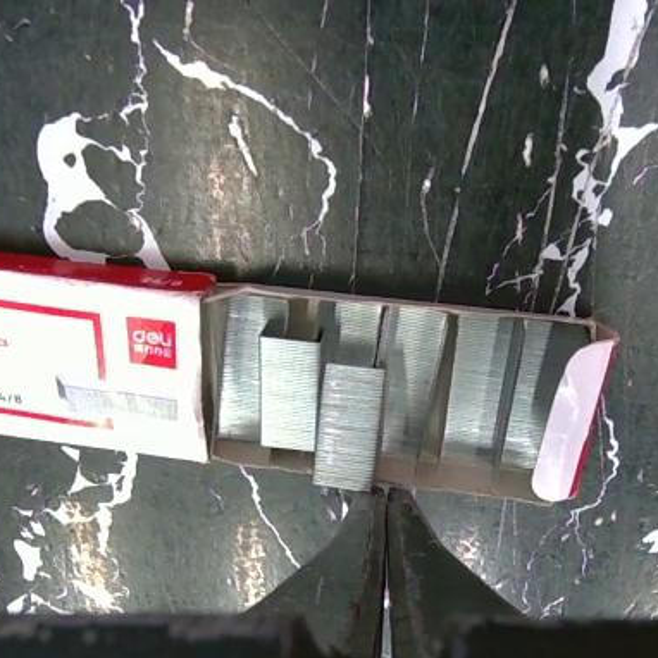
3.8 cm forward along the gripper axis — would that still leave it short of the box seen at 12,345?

nope

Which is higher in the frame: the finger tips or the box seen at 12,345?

the box seen at 12,345

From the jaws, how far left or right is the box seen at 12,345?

7.6 cm left

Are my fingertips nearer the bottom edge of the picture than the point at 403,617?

nope

